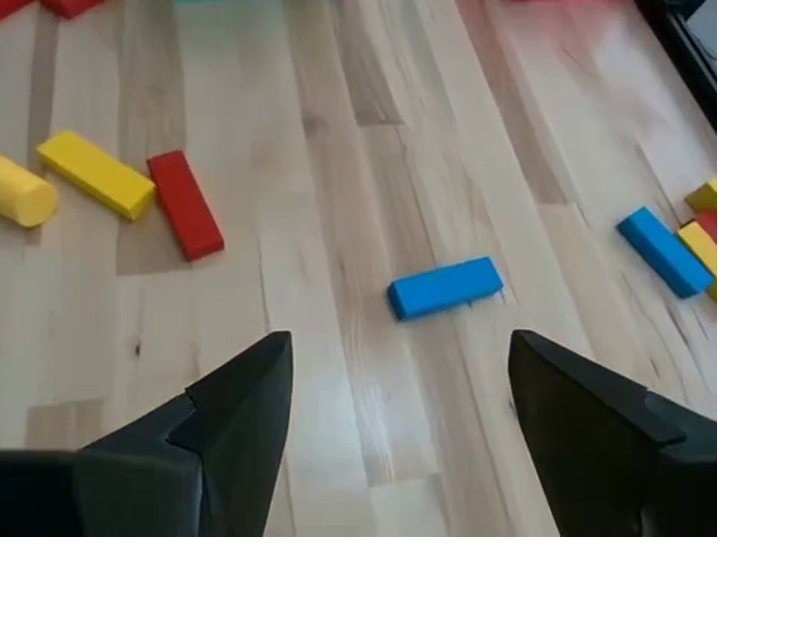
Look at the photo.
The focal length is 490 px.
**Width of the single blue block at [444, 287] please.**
The single blue block at [444, 287]: about 2.8 centimetres.

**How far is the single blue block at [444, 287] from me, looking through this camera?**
I'd estimate 32.1 centimetres.

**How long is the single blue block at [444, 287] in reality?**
That's around 7.9 centimetres.

